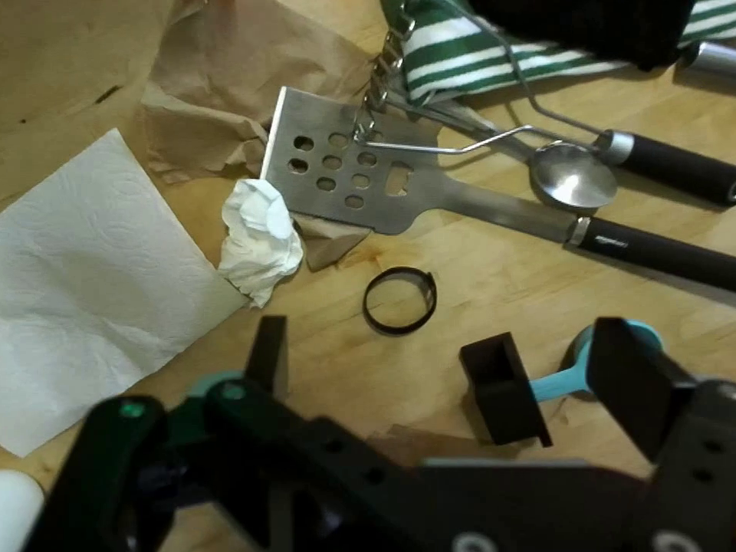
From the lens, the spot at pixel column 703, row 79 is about 0.43 m away.
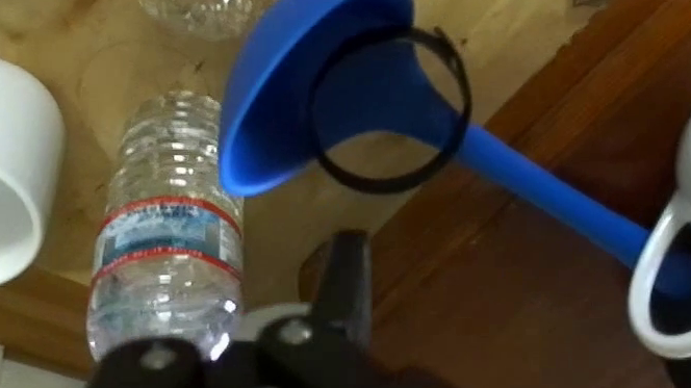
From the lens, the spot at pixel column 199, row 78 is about 0.43 m away.
